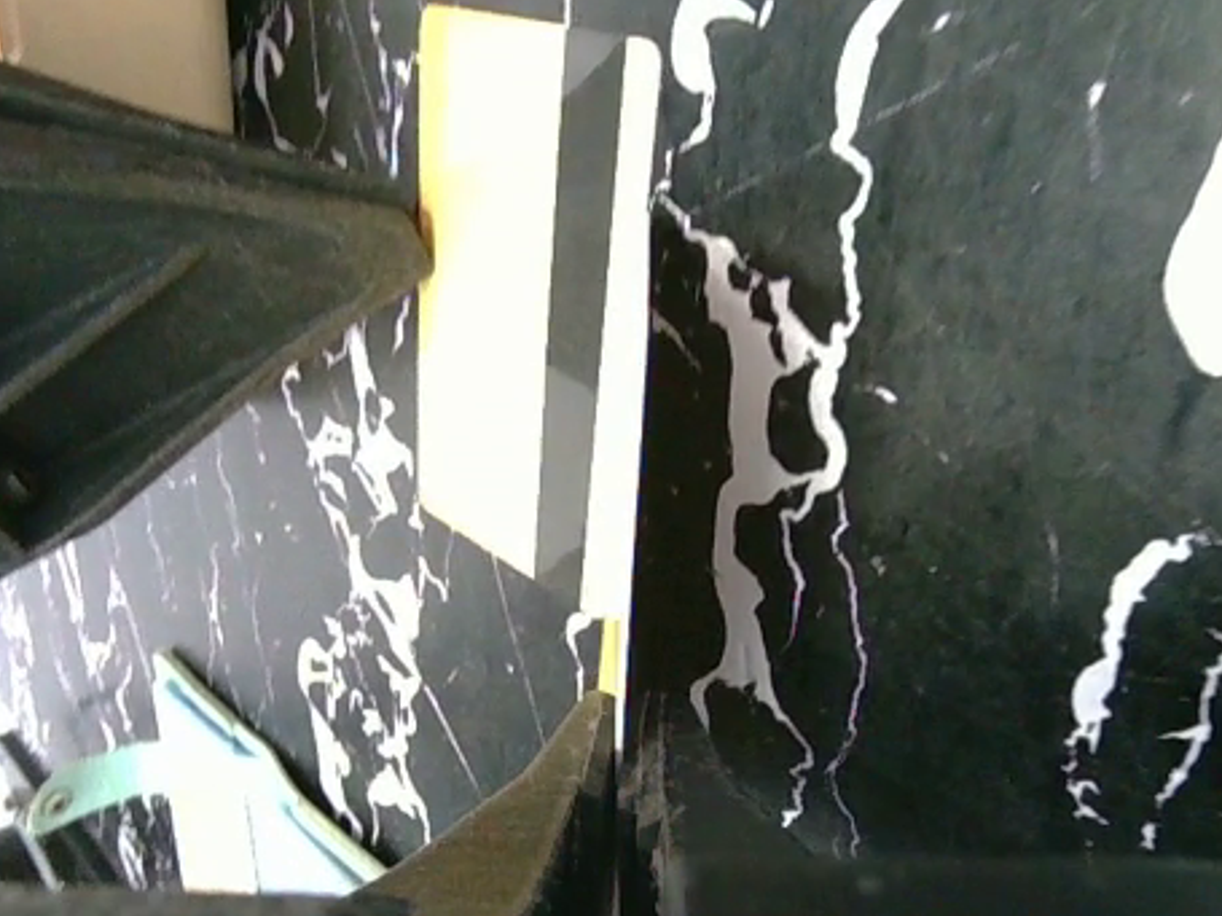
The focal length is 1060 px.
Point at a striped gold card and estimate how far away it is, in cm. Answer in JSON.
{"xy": [538, 111], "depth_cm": 15.2}
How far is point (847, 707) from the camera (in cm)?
14.1
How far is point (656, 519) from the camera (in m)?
0.157
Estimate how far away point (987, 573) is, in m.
0.120
